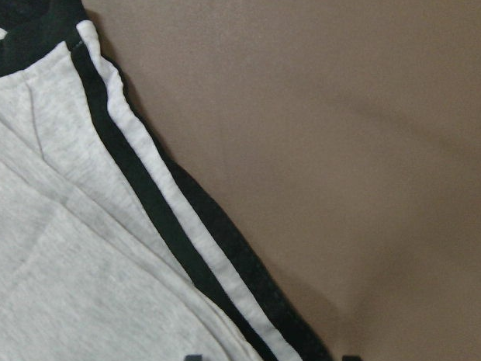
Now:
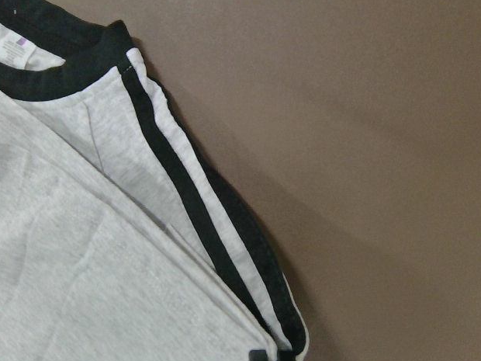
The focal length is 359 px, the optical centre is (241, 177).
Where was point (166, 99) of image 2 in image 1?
[122, 84]
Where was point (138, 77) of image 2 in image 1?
[90, 55]
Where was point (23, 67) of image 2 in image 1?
out of view
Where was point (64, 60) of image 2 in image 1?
[6, 33]
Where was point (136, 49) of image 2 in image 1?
[89, 22]
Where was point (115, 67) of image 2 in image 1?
[63, 43]
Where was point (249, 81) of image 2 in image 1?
[223, 66]
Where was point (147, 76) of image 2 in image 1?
[101, 55]
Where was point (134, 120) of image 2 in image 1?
[84, 107]
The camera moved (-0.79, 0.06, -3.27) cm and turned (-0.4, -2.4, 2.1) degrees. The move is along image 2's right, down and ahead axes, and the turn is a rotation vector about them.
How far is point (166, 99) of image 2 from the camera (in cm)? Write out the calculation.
In image 1: (122, 84)
Lens distortion: small
Corrected for the turn = (122, 84) rotated by (0.4, 2.4, -2.1) degrees = (135, 87)
Shift in x = 135 - 166 = -31 px
Pixels from centre = 135 - 241 = -106 px
Depth = (focal length * move right - pixels from centre * move ahead) / shift = (359 * (-0.79) - (-106) * (-3.27)) / (-31) = (-283.61 - 346.62) / (-31) = -630.23 / (-31) = 20.3 cm
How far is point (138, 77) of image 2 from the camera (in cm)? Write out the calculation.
In image 1: (90, 55)
Lens distortion: small
Corrected for the turn = (90, 55) rotated by (0.4, 2.4, -2.1) degrees = (103, 60)
Shift in x = 103 - 138 = -35 px
Pixels from centre = 103 - 241 = -138 px
Depth = (focal length * move right - pixels from centre * move ahead) / shift = (359 * (-0.79) - (-138) * (-3.27)) / (-35) = (-283.61 - 451.26) / (-35) = -734.87 / (-35) = 21.0 cm
